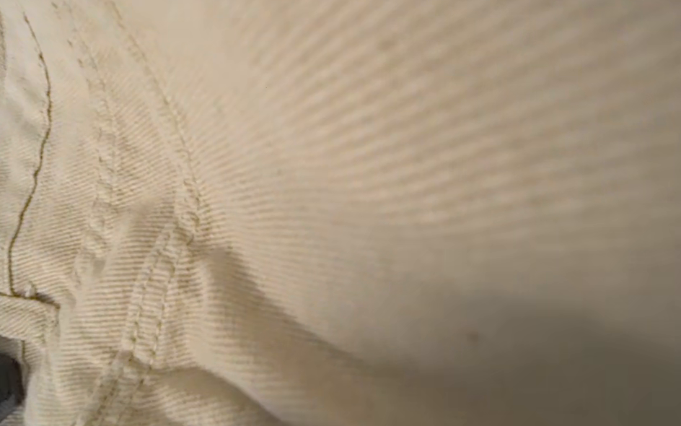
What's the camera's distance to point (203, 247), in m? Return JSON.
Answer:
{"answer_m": 0.108}
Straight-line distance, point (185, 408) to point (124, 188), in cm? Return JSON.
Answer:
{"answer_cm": 5.3}
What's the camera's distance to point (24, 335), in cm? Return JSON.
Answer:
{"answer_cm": 13.8}
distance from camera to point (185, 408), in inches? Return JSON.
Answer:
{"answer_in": 4.1}
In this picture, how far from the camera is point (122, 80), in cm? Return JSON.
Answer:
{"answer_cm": 10.5}
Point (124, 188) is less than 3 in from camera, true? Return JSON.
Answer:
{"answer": false}
